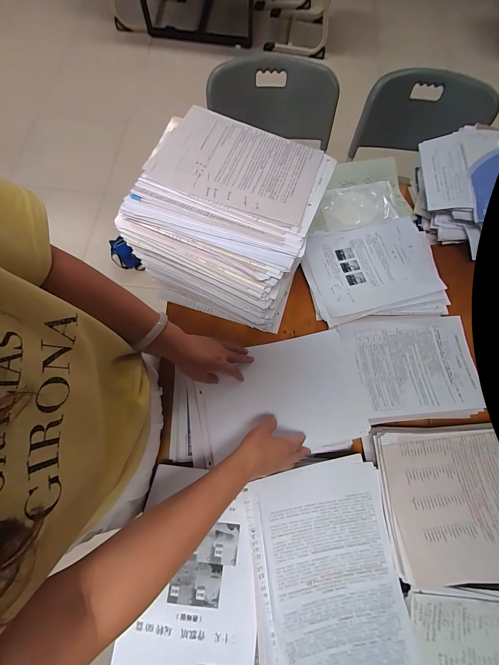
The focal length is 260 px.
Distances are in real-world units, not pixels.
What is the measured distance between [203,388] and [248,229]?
1.023 feet

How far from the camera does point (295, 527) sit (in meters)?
0.43

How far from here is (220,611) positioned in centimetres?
39.8

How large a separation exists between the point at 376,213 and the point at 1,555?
0.90 metres

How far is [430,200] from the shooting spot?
599mm

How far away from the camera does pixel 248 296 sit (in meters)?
0.46

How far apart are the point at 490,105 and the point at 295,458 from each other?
1329mm

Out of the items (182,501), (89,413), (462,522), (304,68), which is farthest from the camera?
(304,68)

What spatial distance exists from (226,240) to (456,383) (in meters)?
0.58

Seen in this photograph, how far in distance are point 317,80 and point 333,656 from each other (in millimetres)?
1436

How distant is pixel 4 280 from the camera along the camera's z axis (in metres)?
0.20

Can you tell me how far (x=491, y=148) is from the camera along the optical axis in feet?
1.96

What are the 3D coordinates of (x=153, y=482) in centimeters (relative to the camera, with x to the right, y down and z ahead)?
(-16.9, 26.5, 45.3)

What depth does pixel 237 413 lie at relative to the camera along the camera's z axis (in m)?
0.50

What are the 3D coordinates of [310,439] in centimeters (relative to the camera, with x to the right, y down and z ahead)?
(11.5, 20.2, 48.5)

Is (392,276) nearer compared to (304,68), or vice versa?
(392,276)

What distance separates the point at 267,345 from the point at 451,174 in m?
0.60

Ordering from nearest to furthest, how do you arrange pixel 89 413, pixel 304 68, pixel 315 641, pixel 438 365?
1. pixel 89 413
2. pixel 315 641
3. pixel 438 365
4. pixel 304 68

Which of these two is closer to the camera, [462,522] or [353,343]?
[462,522]

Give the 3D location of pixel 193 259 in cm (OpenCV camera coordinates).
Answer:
(-9.8, -12.7, 44.8)

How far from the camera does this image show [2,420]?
0.633ft

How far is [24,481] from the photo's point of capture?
0.20m

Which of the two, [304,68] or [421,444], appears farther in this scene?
[304,68]
